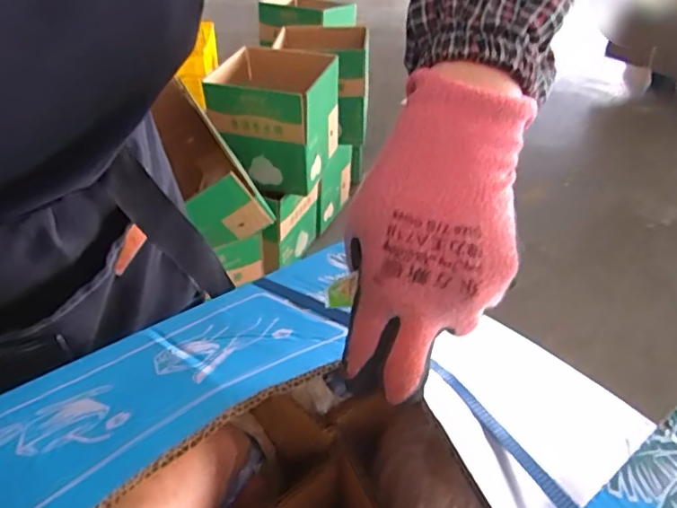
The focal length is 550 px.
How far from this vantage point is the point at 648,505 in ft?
0.880

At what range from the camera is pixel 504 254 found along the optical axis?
25.4cm

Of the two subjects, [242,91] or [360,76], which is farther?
[360,76]

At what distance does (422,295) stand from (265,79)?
4.650 ft

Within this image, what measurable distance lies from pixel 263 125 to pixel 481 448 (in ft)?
3.963

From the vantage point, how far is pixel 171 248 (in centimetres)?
41.6

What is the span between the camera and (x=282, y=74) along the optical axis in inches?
60.64

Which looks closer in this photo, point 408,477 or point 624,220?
point 408,477

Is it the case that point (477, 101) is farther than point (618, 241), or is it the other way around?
point (618, 241)

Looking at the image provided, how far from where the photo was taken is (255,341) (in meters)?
0.350

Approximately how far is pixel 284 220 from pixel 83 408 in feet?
3.960

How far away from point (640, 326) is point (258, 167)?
133.8 centimetres

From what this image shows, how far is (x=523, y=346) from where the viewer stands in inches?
16.00

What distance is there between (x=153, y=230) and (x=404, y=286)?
0.758 ft

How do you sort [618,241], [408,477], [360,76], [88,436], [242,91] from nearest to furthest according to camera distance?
1. [88,436]
2. [408,477]
3. [242,91]
4. [360,76]
5. [618,241]

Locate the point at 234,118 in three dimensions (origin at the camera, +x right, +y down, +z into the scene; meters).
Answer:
(-0.263, -0.345, 1.391)

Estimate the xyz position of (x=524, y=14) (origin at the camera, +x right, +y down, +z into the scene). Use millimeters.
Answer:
(85, -109, 250)

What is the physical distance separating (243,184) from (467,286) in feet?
3.063

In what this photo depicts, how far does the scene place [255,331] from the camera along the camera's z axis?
0.362 meters

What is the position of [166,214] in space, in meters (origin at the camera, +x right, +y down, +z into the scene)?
(-0.129, -0.030, 0.412)

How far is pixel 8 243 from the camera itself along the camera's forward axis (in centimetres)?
34.6

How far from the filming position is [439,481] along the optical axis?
326 millimetres

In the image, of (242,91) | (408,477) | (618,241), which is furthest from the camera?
(618,241)
